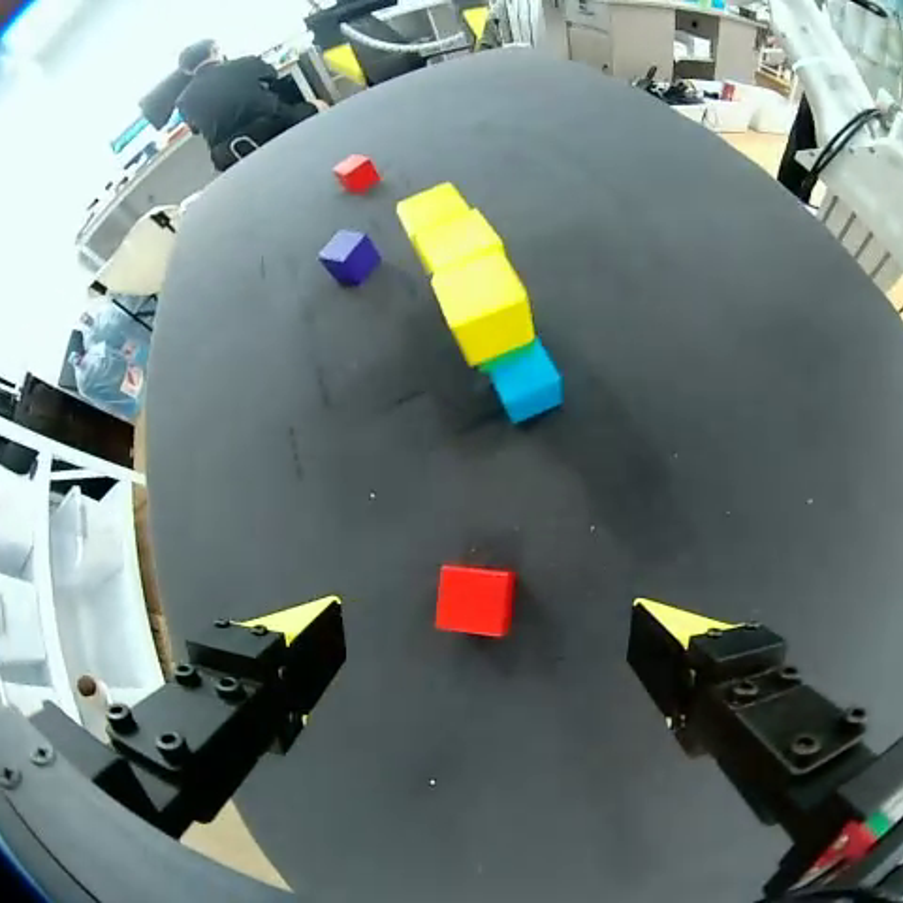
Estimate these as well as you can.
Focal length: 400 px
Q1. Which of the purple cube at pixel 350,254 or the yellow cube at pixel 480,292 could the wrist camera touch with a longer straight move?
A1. the purple cube

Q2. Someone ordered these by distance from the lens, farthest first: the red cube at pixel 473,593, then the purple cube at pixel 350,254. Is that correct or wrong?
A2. wrong

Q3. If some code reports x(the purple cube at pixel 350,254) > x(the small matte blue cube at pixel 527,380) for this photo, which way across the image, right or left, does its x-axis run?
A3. left

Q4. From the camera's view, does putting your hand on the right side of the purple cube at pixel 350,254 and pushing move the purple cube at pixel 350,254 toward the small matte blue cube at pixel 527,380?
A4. no

